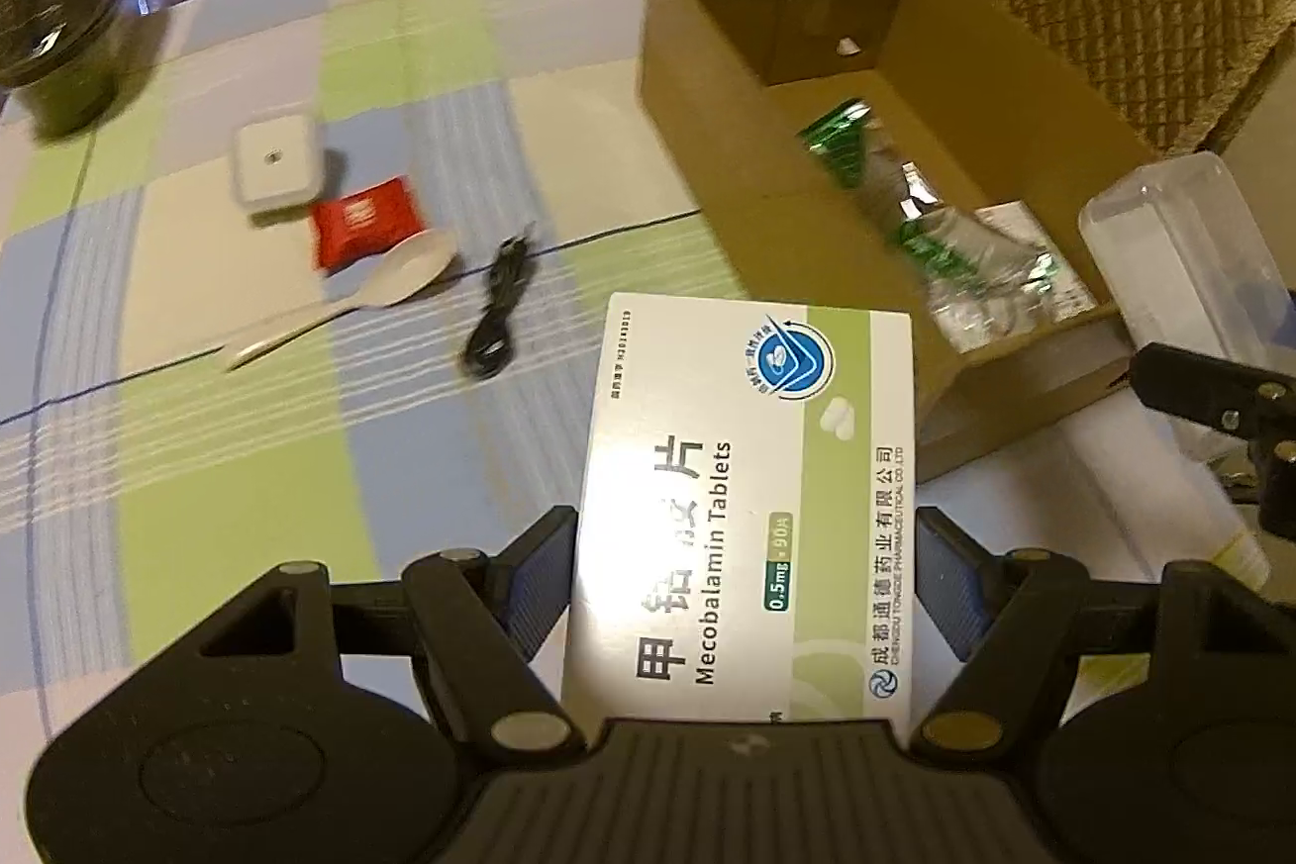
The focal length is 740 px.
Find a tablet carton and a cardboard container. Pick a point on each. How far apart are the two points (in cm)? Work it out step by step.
Tablet carton: pixel (747, 504), depth ≈ 14.5 cm
Cardboard container: pixel (723, 108), depth ≈ 37.8 cm
Difference in the image plane ≈ 15.7 cm
Depth difference = 37.8 - 14.5 = 23.3 cm
Straight-line distance = √(difference in the image plane² + depth difference²) = √(15.7² + 23.3²) = 28.1 cm
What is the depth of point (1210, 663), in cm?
6.3
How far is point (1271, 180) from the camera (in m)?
0.715
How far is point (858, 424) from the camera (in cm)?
15.4
